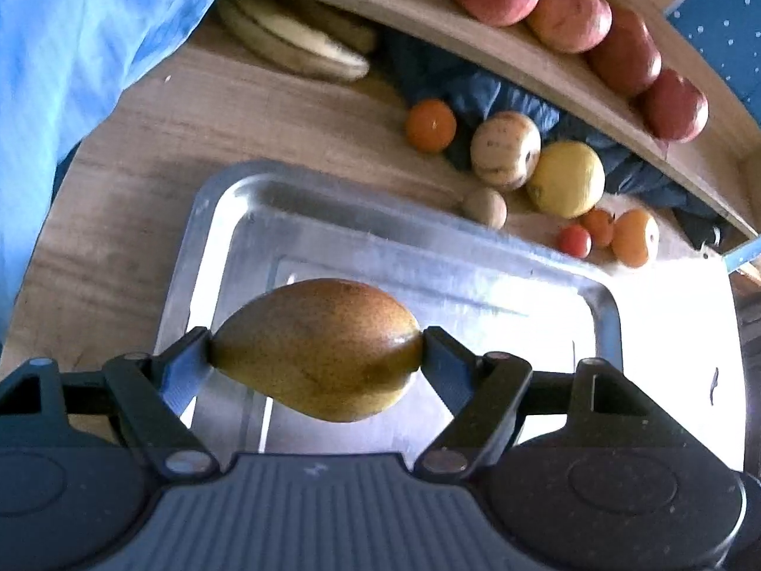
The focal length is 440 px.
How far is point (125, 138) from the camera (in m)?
0.215
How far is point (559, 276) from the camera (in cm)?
26.1
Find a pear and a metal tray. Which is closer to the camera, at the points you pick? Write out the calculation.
Pear: pixel (318, 348), depth: about 12.4 cm
Metal tray: pixel (218, 233), depth: about 20.0 cm
Depths: 12.4 < 20.0
Closer to the camera: pear
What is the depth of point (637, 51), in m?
0.245
